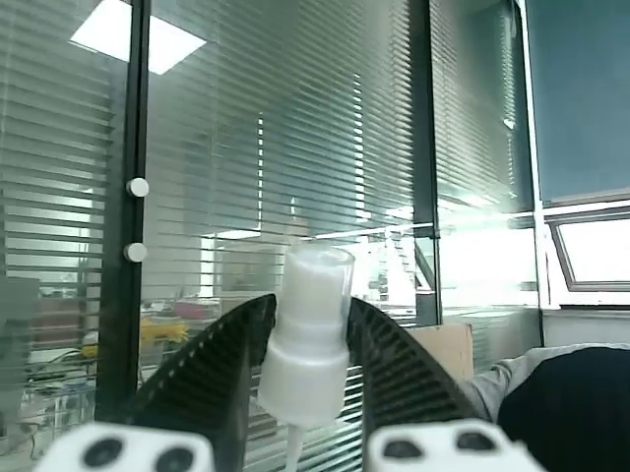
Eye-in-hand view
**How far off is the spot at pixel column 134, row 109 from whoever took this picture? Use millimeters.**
705 mm.

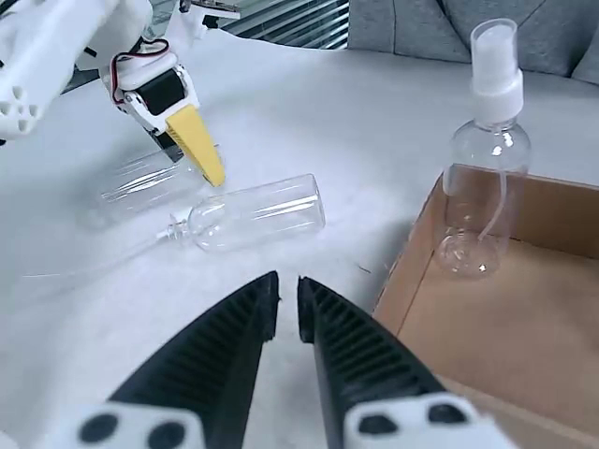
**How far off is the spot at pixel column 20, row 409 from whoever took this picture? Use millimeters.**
236 mm.

